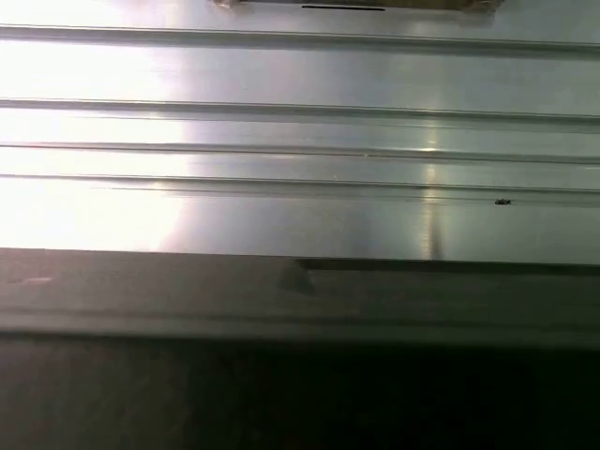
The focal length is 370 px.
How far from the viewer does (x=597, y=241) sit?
0.668 feet

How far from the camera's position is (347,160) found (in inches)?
7.81

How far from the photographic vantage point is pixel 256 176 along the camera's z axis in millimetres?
198

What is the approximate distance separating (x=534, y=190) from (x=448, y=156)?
0.167ft

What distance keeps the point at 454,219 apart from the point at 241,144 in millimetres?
121

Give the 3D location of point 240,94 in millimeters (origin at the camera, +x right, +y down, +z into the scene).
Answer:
(-31, -71, 197)

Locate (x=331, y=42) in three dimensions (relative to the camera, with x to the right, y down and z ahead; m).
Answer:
(0.018, -0.100, 0.198)

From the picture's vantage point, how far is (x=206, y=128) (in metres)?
0.20

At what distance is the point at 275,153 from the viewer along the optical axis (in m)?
0.20

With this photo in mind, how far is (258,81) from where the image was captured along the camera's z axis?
197 millimetres

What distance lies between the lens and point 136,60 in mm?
197

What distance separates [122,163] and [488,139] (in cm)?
19.8

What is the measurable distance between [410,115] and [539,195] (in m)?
0.08

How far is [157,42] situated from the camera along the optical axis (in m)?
0.20

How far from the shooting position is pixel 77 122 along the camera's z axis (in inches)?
7.78

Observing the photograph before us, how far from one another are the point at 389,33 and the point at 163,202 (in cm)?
15.2

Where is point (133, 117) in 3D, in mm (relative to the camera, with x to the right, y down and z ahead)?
(-88, -59, 198)

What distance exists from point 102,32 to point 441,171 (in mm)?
196
